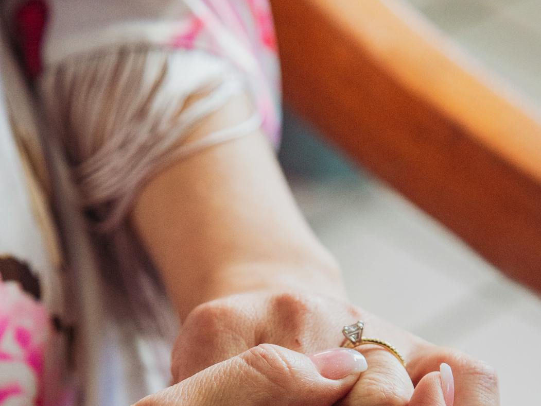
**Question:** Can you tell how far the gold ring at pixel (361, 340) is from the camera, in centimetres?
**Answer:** about 38.6 centimetres

